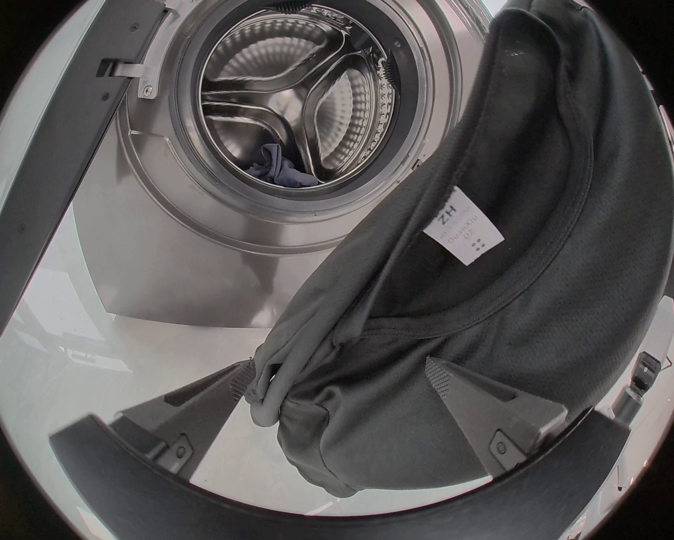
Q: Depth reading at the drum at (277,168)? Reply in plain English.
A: The drum at (277,168) sits about 0.277 m away.
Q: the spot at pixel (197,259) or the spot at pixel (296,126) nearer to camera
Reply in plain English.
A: The spot at pixel (197,259), it seems.
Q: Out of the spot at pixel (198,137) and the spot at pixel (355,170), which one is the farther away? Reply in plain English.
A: Farther: the spot at pixel (355,170)
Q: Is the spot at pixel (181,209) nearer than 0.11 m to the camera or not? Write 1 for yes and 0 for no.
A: 0
